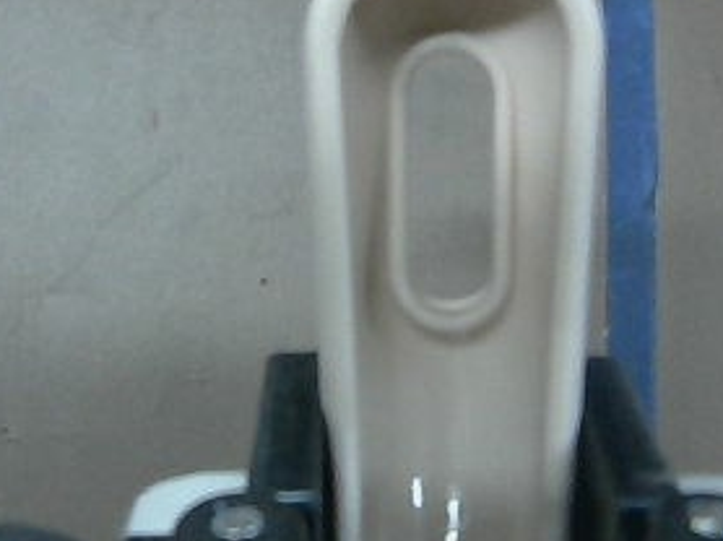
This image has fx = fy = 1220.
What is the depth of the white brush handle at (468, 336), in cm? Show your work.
Physical size ≈ 3.2 cm
Edges: (318, 336), (583, 336)
Size in pixels = 583 - 318 = 265 px
Distance from the camera = focal length * physical size / size in pixels = 1220 * 3.2 / 265 = 14.7 cm
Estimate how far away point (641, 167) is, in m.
0.249
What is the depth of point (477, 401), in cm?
16.1
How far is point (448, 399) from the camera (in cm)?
16.2
